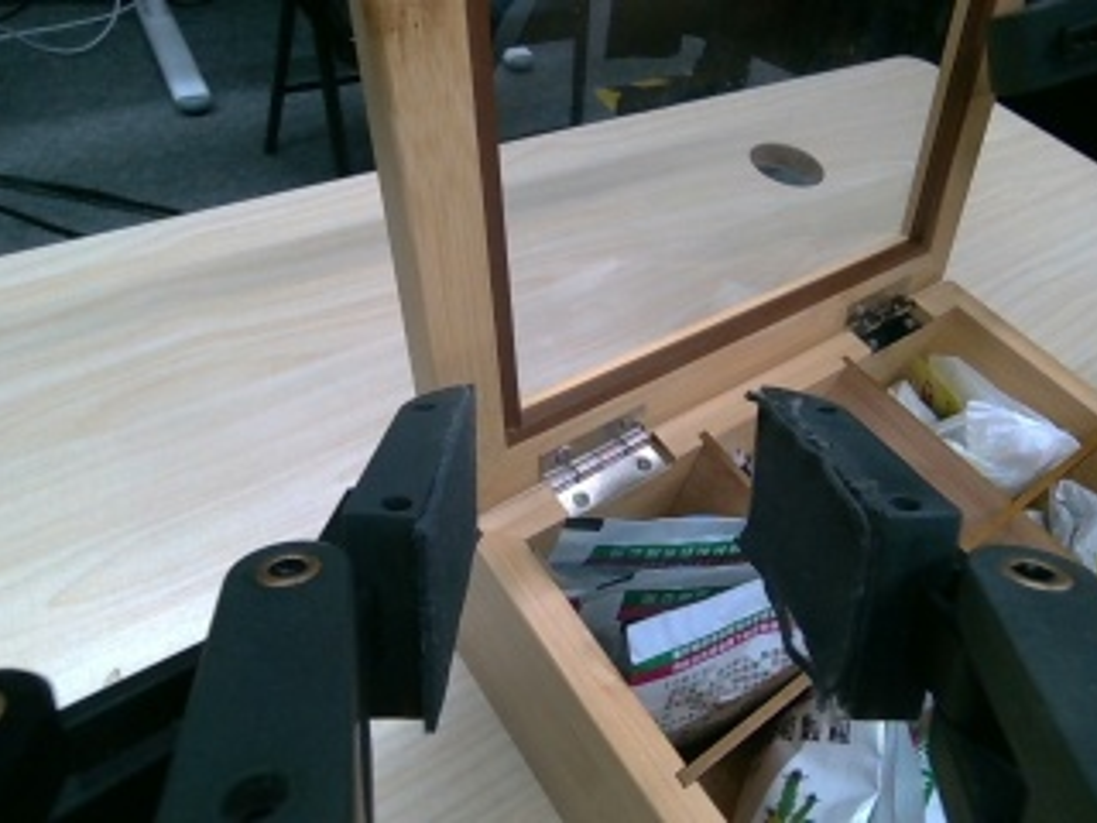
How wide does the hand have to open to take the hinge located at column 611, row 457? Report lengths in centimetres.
Close to 1.8 cm.
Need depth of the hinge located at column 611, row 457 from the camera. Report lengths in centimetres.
Roughly 21.6 cm.
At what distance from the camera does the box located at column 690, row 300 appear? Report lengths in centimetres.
The depth is 23.0 cm.
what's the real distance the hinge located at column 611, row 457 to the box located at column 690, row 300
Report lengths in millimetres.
56 mm or so.
